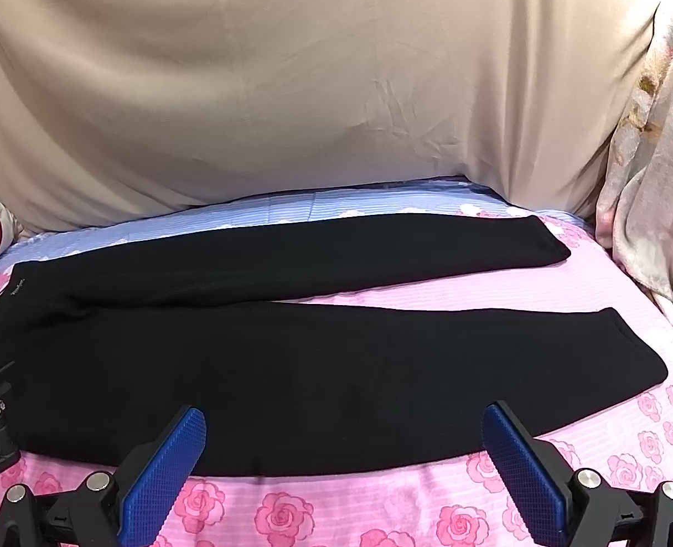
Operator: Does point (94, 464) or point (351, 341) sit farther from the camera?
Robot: point (351, 341)
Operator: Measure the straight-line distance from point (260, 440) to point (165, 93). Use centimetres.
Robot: about 40 centimetres
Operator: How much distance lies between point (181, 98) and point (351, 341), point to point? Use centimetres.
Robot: about 35 centimetres
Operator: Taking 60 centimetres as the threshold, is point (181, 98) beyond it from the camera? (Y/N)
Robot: N
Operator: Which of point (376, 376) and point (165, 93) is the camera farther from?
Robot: point (165, 93)
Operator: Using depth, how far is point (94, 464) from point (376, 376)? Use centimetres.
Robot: about 23 centimetres
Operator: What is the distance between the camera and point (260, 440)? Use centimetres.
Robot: about 21 centimetres
